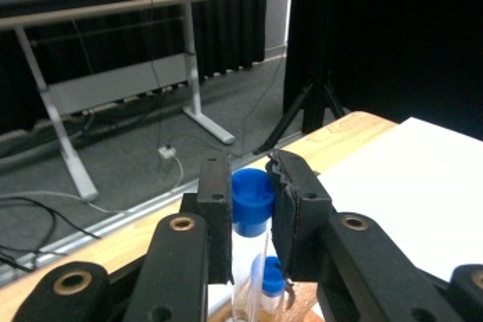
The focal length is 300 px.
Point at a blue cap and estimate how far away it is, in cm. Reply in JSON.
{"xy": [253, 196], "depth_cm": 9.1}
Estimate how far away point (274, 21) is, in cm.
247.4
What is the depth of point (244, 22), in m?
2.240
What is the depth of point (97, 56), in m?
1.701
